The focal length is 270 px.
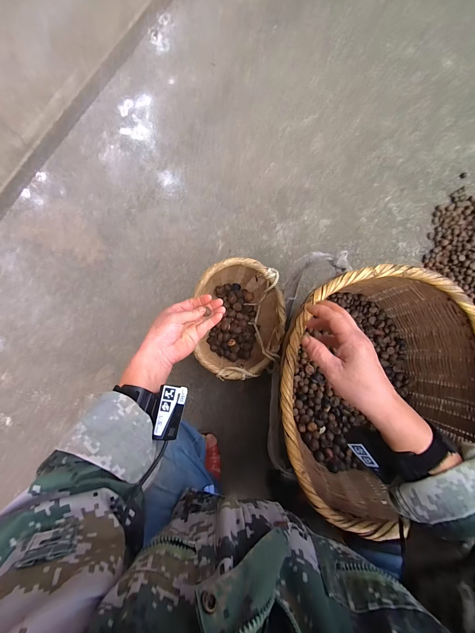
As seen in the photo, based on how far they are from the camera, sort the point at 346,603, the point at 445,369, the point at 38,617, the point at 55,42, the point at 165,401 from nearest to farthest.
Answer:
the point at 38,617 < the point at 346,603 < the point at 165,401 < the point at 445,369 < the point at 55,42

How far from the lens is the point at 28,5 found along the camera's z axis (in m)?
0.759

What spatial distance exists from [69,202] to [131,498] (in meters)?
0.794

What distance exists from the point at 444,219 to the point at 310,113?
49.0cm

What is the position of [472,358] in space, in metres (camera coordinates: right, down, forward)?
(0.407, 0.072, 0.469)

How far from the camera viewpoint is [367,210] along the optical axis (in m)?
0.780

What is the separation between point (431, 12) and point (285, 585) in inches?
55.21

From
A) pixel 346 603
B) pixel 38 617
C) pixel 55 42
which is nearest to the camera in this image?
pixel 38 617

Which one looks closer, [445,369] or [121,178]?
[445,369]

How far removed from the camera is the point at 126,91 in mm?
793

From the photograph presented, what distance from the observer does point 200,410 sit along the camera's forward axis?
2.424 ft

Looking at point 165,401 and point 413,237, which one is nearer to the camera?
point 165,401

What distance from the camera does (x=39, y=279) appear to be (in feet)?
2.513

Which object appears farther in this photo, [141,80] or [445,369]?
[141,80]

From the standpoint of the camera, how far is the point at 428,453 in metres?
0.280

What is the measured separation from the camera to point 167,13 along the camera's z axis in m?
0.804

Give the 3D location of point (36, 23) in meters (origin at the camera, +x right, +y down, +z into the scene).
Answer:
(-0.555, -0.808, 0.756)

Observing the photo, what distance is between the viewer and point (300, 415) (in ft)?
2.008

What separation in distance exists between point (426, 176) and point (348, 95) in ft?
1.084

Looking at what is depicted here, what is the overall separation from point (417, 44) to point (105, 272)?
1136 mm

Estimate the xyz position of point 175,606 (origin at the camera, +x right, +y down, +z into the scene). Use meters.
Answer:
(-0.047, 0.220, 0.206)

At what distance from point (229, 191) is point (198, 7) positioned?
567mm

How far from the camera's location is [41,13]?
29.85 inches
